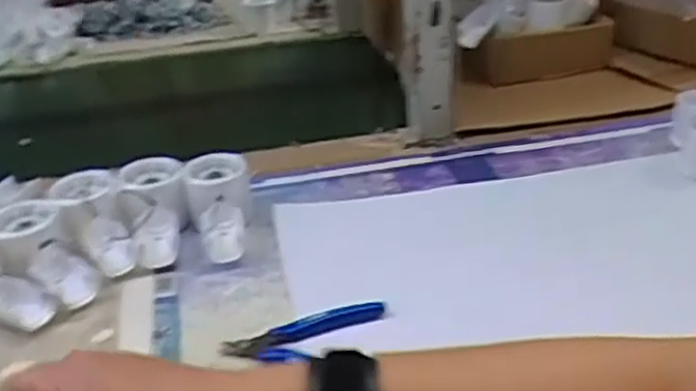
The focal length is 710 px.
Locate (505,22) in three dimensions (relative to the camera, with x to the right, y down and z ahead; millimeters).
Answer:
(203, -223, 920)

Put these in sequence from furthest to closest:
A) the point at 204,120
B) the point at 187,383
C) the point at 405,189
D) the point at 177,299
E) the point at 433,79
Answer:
1. the point at 204,120
2. the point at 433,79
3. the point at 405,189
4. the point at 177,299
5. the point at 187,383

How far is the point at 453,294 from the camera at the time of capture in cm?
73.5

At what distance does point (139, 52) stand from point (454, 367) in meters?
0.987

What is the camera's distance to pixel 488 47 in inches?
36.45

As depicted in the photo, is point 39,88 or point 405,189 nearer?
point 405,189

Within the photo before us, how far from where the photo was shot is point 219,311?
57.6cm

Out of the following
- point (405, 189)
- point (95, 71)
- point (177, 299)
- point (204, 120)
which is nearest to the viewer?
point (177, 299)

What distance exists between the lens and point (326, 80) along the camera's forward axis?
98.0 centimetres

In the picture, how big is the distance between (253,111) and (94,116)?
0.240 m

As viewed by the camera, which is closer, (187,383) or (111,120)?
(187,383)

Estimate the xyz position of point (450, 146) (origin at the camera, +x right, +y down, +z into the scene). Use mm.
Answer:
(114, -55, 797)

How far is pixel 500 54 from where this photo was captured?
936mm

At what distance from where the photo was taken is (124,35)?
1.242 m

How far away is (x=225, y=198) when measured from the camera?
0.641 metres

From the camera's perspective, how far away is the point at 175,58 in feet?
3.873

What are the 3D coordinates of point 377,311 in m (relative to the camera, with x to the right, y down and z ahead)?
(0.023, 0.089, 0.546)

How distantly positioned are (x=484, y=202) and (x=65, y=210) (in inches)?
15.38

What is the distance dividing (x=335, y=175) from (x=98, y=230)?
0.246 metres

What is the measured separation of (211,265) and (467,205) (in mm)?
258

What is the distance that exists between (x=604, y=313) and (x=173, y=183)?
0.454 meters

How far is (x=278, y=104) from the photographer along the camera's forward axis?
102.1cm

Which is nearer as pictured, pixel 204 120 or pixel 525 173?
pixel 525 173
